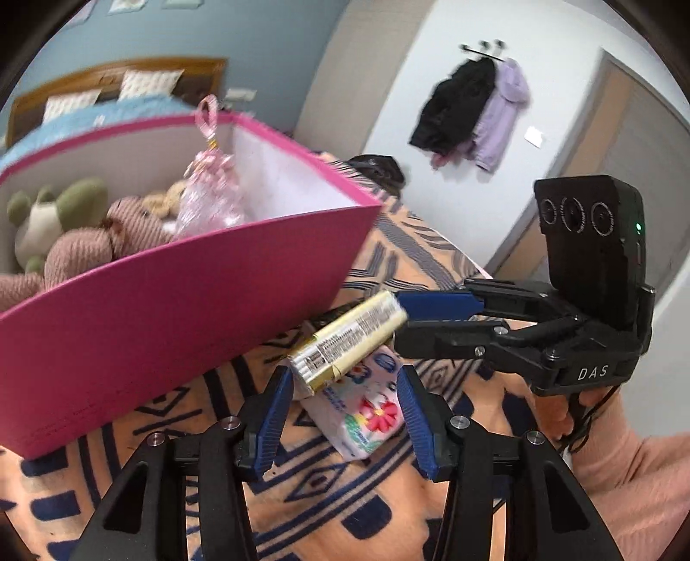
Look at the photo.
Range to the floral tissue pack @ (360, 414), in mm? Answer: Its depth is about 150 mm.
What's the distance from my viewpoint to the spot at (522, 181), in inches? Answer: The depth is 41.8 in.
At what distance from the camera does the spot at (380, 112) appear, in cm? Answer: The spot at (380, 112) sits about 148.6 cm away.
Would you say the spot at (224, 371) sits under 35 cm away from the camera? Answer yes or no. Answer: yes
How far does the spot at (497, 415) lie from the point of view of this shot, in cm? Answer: The camera is 21.7 cm from the spot at (497, 415).
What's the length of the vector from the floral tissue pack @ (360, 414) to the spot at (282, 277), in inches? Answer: That's roughly 3.6 in.
